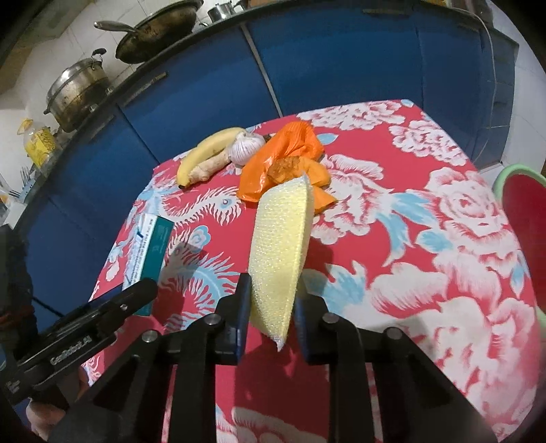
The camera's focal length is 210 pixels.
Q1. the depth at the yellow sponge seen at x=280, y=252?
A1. 100 mm

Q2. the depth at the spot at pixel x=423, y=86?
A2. 401 mm

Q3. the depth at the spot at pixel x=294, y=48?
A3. 353 mm

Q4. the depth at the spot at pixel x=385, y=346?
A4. 62 mm

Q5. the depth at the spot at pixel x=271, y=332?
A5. 101 mm

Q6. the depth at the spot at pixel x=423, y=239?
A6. 135 mm

